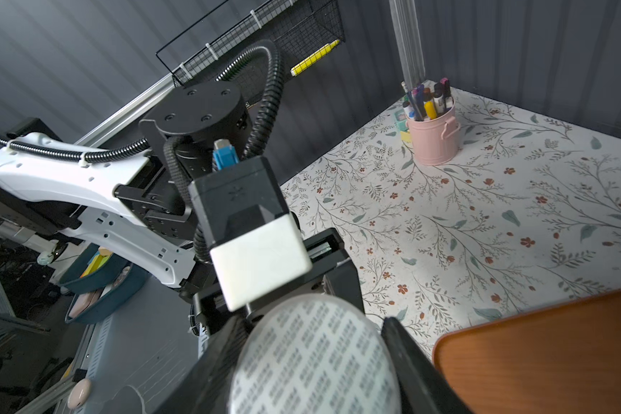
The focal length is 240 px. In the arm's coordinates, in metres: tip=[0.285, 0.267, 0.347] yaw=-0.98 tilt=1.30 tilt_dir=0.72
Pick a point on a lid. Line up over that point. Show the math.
Lid: pixel (315, 356)
Going straight down, the gripper lands at: (318, 332)
Error right in the image ≈ 0.007 m
Error up in the image ≈ -0.012 m
Image right, in the arm's axes = (cos(yaw), sin(yaw)) = (cos(-0.98), sin(-0.98)) = (0.557, -0.830)
Image up, in the arm's axes = (-sin(yaw), cos(yaw)) = (0.830, 0.557)
Move = error right · image right + error up · image up = 0.007 · (0.557, -0.830) + (-0.012) · (0.830, 0.557) = (-0.006, -0.012) m
Goal = tip + move = (0.285, 0.267) + (-0.006, -0.012) = (0.279, 0.255) m
Distance to move = √((-0.006)² + (-0.012)²) = 0.013 m
Lined up already (within 0.02 m)? 0.013 < 0.02, so yes
